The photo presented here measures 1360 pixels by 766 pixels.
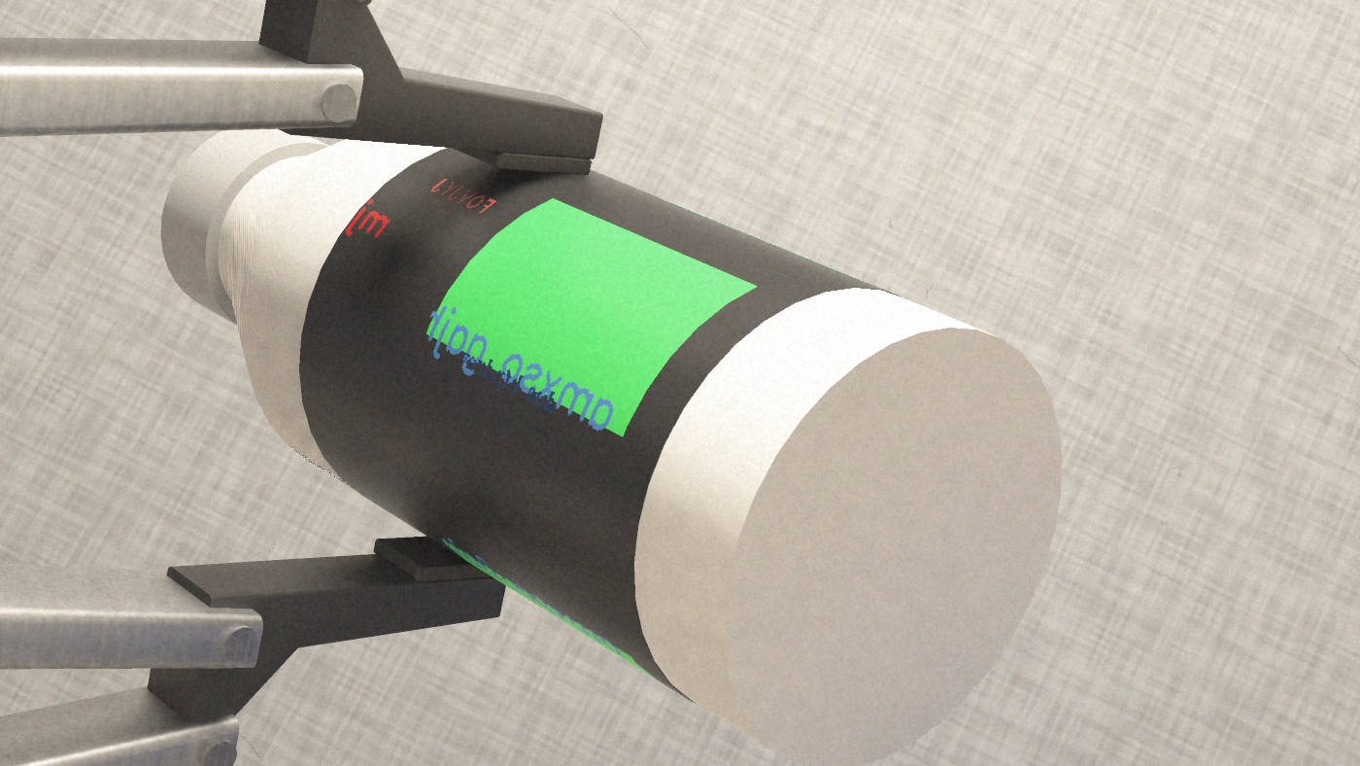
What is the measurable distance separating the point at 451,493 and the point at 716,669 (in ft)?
0.16

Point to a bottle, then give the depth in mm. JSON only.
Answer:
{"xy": [642, 423], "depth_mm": 270}

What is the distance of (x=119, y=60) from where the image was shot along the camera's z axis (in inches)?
10.49

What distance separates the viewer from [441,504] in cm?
30.0

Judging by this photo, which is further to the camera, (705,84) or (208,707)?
(705,84)

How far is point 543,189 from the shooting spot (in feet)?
1.01

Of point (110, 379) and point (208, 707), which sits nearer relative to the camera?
point (208, 707)

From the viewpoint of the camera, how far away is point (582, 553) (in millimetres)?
277

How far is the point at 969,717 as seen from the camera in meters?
0.53

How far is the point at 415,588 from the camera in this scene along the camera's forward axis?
0.32m

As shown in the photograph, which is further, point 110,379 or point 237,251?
point 110,379

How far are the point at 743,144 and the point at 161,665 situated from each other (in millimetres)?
292

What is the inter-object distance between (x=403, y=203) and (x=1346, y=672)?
0.29 meters

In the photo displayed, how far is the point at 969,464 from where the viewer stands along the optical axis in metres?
0.28

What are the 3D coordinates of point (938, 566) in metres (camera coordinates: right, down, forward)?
(0.029, 0.021, 0.280)

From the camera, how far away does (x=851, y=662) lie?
10.83 inches

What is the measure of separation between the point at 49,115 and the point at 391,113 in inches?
1.79

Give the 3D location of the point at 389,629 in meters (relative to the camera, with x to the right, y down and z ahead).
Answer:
(-0.037, 0.032, 0.316)
